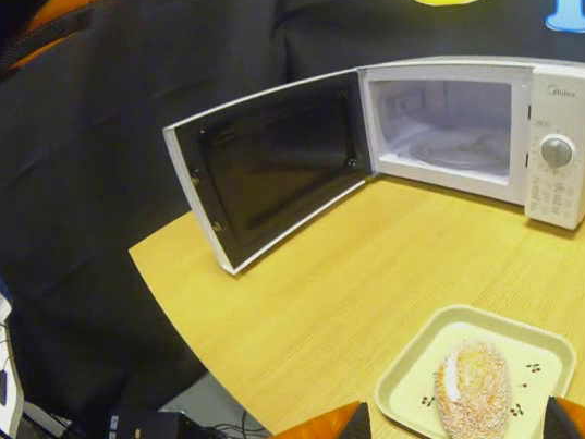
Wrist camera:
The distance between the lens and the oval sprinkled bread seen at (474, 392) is 7.3 inches.
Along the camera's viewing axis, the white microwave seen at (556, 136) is 12.1 inches out.
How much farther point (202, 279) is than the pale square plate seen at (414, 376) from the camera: 10.0 inches.
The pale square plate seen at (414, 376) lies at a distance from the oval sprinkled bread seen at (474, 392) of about 3.1 inches.
